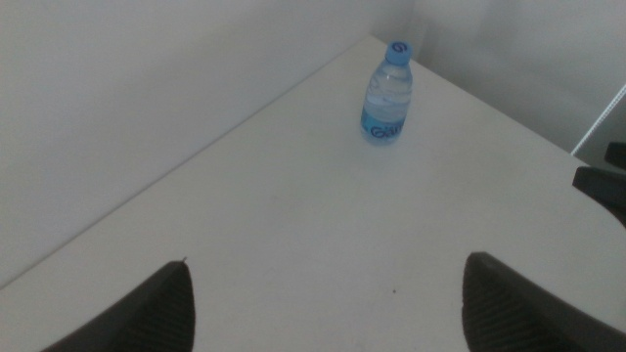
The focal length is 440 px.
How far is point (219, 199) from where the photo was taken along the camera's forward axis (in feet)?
2.078

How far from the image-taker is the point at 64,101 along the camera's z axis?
1.501 feet

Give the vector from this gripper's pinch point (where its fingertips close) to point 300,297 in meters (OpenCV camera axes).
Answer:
(-0.018, 0.119, 0.427)

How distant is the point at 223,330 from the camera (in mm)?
522

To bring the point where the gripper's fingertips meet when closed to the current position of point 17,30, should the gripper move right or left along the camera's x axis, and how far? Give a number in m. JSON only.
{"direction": "left", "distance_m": 0.259}

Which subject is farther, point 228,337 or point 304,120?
point 304,120

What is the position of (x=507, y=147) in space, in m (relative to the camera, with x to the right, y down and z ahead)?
(0.295, -0.044, 0.674)

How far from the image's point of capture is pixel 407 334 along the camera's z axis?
52.0 centimetres

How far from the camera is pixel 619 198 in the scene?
37.8 cm

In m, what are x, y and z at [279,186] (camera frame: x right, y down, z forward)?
(-0.048, 0.015, 0.644)

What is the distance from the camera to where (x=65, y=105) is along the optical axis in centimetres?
46.2

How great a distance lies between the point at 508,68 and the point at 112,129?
0.688m

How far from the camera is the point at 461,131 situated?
27.22 inches

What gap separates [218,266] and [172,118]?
20.5 centimetres

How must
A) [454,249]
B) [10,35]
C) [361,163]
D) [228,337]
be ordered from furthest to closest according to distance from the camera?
[361,163]
[454,249]
[228,337]
[10,35]

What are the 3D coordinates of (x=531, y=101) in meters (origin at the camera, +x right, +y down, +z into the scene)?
(0.411, -0.141, 0.836)

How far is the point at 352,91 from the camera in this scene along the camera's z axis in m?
0.748

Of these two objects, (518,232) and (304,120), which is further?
(304,120)

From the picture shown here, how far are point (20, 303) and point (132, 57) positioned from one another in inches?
12.91

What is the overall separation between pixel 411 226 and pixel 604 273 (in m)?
0.250

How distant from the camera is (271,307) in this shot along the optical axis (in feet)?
1.772

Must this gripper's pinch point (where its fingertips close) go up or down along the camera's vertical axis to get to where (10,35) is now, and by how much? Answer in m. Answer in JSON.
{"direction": "up", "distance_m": 0.152}

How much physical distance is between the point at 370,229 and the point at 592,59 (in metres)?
0.460

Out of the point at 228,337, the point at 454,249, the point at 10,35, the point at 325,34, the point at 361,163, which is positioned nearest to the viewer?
the point at 10,35

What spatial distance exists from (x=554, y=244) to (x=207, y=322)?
0.455 m

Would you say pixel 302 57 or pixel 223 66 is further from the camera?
pixel 302 57

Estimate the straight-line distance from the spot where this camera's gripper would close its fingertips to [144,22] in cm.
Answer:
44.1
